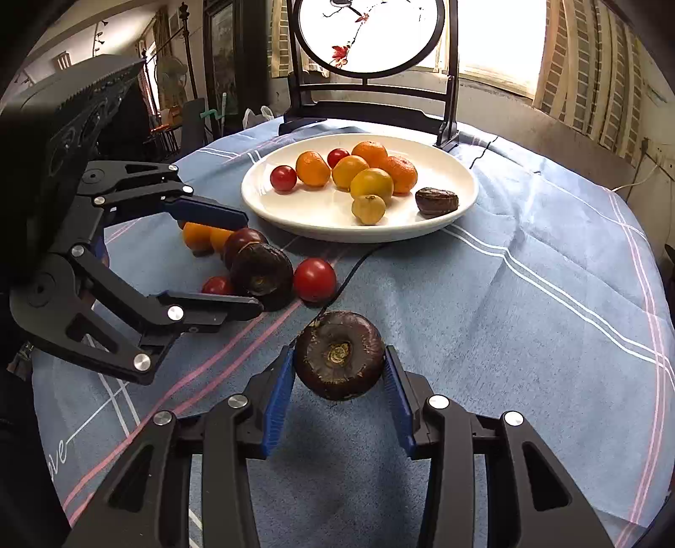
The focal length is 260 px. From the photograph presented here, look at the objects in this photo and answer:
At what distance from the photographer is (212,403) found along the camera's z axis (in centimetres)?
13.0

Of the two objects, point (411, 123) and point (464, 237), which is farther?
point (411, 123)

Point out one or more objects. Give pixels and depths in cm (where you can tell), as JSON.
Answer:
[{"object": "white plate", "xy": [320, 210], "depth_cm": 24.7}, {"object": "black-framed round screen", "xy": [371, 38]}, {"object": "dark brown round fruit", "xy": [339, 354], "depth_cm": 11.0}]

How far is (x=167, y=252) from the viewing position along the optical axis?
0.231 metres

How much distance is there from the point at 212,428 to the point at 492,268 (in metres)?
0.217

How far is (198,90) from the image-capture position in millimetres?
1414

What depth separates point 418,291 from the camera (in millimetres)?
179

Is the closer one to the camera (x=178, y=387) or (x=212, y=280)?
(x=178, y=387)

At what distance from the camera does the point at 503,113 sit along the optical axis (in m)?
0.695

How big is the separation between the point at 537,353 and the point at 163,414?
0.685 ft

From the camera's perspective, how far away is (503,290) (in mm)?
176

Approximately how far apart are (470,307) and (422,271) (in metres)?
0.046

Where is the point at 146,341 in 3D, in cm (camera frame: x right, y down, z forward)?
(-8.0, 2.3, 8.4)

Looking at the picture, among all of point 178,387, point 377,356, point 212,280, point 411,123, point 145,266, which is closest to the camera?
point 377,356

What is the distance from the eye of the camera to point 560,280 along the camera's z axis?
0.588 feet

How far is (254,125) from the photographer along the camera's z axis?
113.3cm

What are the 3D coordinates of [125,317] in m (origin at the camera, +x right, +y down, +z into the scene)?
(-0.094, 0.013, 0.085)

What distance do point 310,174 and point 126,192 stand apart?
0.622 ft
